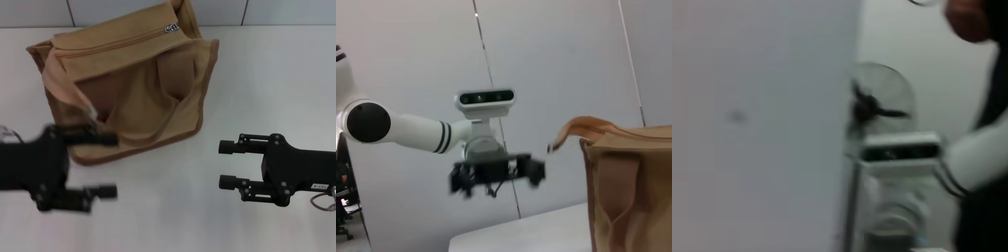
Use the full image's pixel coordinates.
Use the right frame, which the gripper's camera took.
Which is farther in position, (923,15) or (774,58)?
(923,15)

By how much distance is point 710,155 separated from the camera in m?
0.884

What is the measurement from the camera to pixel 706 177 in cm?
88.6

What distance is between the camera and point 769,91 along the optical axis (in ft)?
2.857

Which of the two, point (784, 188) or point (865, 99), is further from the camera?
point (865, 99)

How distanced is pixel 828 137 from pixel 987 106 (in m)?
0.301

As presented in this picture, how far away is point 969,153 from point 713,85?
1.658ft

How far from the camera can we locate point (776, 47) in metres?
0.864

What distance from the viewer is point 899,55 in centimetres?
258.8

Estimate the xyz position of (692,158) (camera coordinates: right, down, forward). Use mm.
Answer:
(-273, 60, 885)

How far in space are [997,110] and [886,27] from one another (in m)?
1.783

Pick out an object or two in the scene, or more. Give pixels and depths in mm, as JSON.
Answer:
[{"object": "fan", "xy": [880, 104], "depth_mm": 2638}]

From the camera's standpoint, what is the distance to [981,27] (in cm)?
92.7

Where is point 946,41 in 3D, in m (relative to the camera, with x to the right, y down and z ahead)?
(0.575, -0.459, 2.569)

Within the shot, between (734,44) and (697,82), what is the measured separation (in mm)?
99

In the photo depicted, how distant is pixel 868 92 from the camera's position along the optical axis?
263.6 cm

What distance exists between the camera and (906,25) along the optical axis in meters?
2.571
